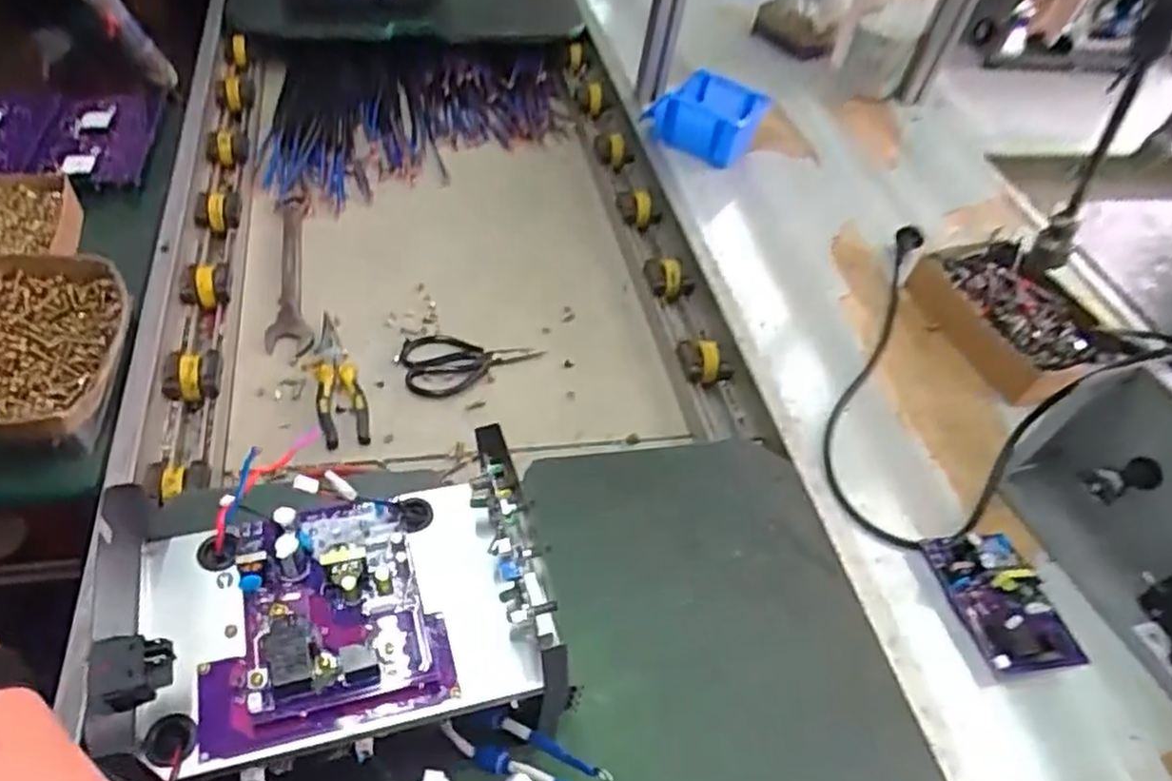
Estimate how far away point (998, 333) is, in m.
0.819
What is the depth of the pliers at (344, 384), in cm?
82.5
